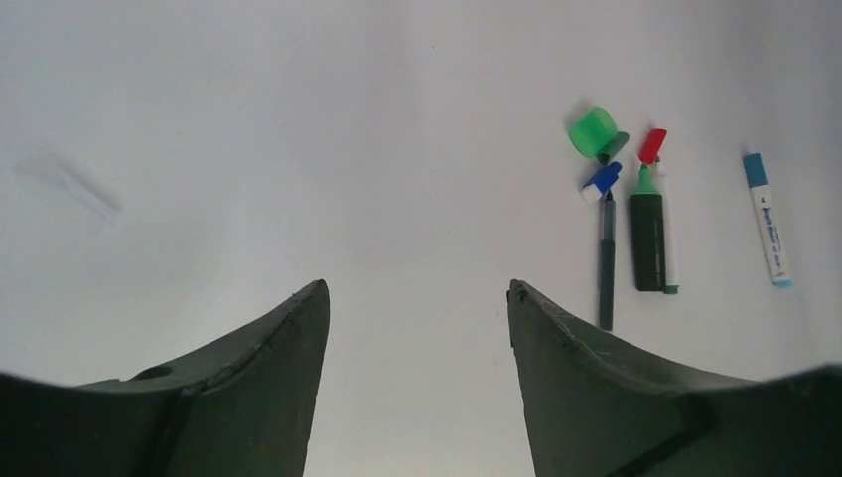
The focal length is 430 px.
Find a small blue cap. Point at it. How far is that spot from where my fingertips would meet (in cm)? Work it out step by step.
Where the fingertips would meet: pixel (418, 291), depth ~ 14.9 cm
Small blue cap: pixel (753, 163), depth ~ 38.2 cm
Ahead = object depth - fingertip depth = 38.2 - 14.9 = 23.3 cm
Right of the fingertips ~ 30.0 cm
Down from the fingertips ~ -8.7 cm
Straight-line distance = sqrt(ahead**2 + right**2 + down**2) = sqrt(23.3**2 + 30.0**2 + (-8.7)**2) = 39.0 cm
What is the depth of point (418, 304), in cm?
25.7
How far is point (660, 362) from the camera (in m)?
0.08
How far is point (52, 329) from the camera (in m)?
0.19
